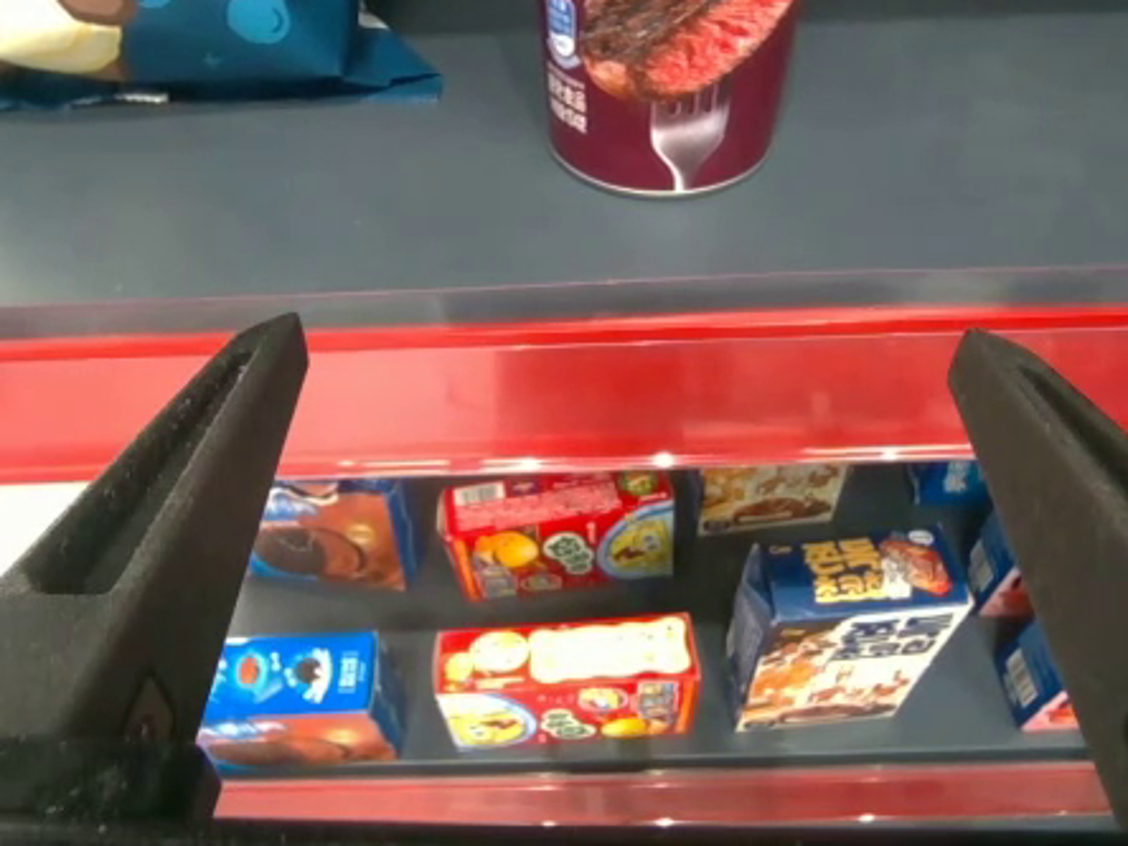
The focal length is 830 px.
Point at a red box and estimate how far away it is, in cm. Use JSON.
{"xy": [593, 679], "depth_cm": 44.9}
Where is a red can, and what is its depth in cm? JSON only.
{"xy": [666, 3], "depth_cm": 18.5}
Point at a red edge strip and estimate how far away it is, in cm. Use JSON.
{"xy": [783, 384], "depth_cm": 20.5}
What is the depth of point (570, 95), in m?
0.214
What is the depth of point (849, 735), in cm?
48.6
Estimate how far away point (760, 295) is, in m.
0.201
